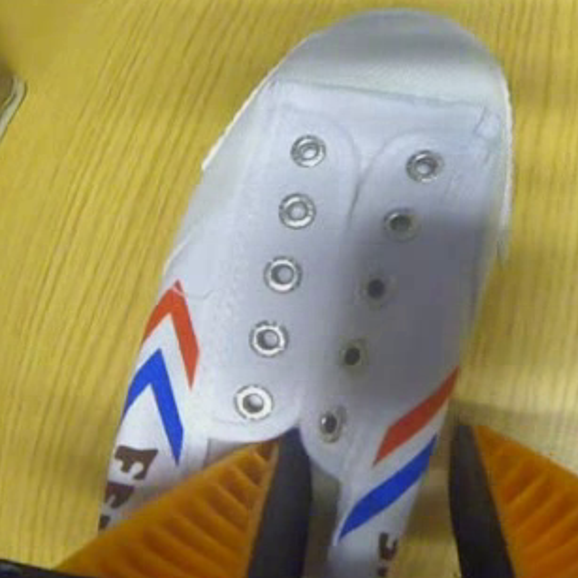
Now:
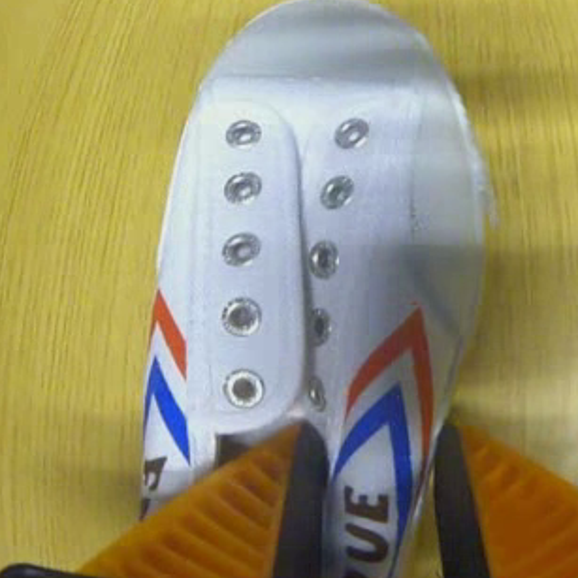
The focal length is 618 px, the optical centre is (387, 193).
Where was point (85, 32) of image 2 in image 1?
[551, 33]
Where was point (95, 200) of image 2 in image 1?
out of view
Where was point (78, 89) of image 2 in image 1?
[563, 103]
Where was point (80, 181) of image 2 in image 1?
out of view
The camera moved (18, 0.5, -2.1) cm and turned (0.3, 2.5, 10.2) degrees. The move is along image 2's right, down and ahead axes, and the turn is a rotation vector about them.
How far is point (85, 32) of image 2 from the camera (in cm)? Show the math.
In image 1: (551, 33)
Lens distortion: too large to triangulate
Depth by eye ≈ 25.3 cm
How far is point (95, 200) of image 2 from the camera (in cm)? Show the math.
In image 1: out of view, so can't triangulate
Depth by eye ≈ 21.6 cm
